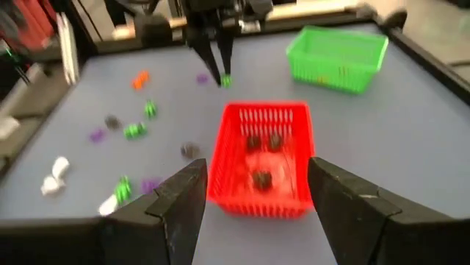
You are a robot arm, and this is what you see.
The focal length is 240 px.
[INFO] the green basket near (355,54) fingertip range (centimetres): 44.8
